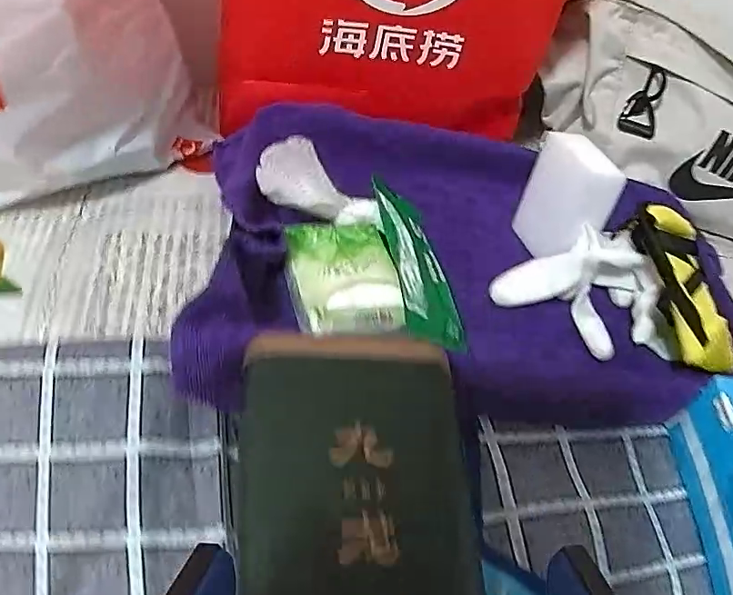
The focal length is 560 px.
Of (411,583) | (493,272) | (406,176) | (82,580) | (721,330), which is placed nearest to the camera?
(411,583)

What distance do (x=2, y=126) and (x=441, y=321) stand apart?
0.857 ft

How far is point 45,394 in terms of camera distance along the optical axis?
0.722ft

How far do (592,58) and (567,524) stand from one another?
1.162 feet

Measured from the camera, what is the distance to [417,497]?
0.558 feet

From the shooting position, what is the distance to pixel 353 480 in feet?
0.56

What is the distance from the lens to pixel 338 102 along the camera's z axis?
0.39 meters

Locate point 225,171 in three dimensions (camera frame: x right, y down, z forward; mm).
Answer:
(-93, -86, 359)

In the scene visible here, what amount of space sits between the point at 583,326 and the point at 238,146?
0.829ft

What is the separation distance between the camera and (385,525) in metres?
0.16

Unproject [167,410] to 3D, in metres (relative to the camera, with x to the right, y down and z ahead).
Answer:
(-0.087, 0.047, 0.230)

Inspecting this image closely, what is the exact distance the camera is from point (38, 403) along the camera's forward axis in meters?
0.22

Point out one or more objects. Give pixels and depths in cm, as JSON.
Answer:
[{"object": "white block", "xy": [570, 193], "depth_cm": 32.4}, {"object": "green tissue pack", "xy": [344, 280], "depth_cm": 27.2}, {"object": "dark green box", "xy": [356, 506], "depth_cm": 16.4}, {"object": "purple cloth", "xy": [504, 362], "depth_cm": 24.5}, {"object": "grey Nike pouch", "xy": [701, 133], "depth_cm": 39.4}]

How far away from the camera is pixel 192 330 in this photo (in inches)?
8.24

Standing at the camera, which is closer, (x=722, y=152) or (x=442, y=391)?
(x=442, y=391)

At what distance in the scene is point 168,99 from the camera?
0.34m

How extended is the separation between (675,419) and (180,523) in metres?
0.27

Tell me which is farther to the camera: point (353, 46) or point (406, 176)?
point (406, 176)
